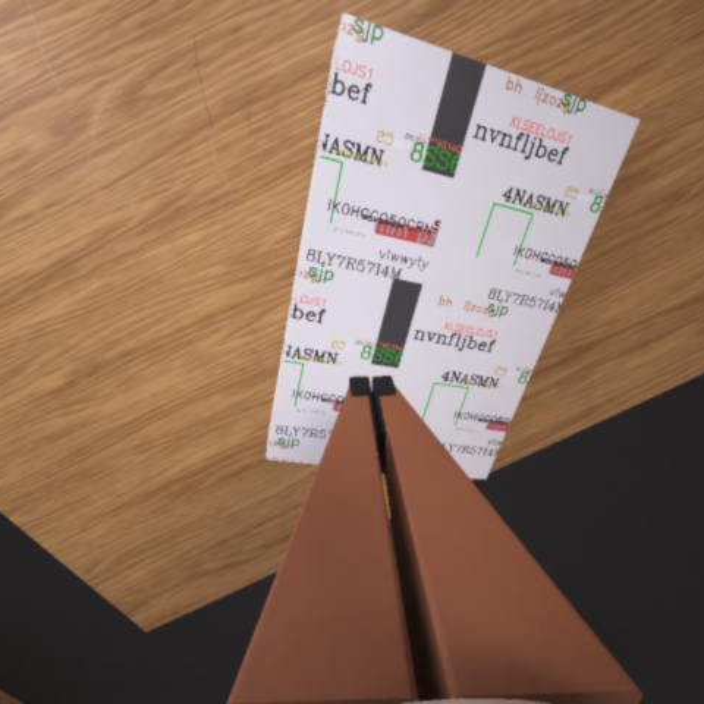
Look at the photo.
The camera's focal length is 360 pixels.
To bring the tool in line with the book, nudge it right.
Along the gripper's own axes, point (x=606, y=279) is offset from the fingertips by 0.18 m to the right, 0.02 m up and 0.13 m forward.
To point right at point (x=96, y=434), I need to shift 0.18 m to the left and 0.07 m down.
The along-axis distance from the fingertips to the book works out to 0.07 m.
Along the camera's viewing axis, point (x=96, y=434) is 0.25 m out.
